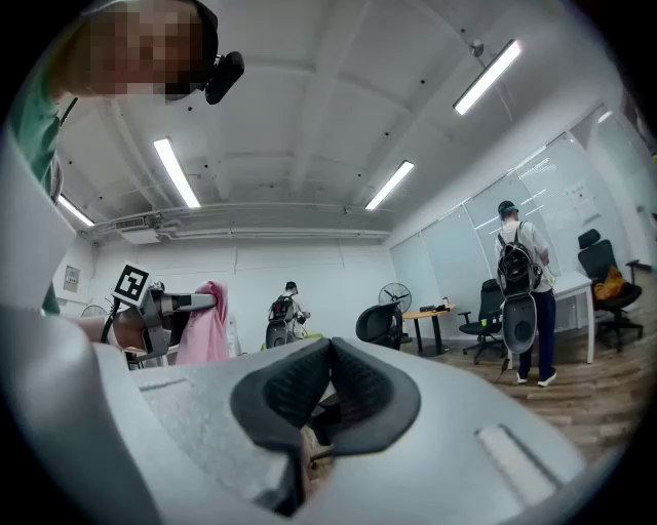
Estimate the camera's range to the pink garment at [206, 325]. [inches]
Close to 8.9 inches.
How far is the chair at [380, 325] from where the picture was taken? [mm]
745 millimeters, roughly.
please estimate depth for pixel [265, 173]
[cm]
Close to 287.6 centimeters.
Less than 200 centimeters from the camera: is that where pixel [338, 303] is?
No.
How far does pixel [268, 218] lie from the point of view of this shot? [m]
3.819 meters.
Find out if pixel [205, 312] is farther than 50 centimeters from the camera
No.
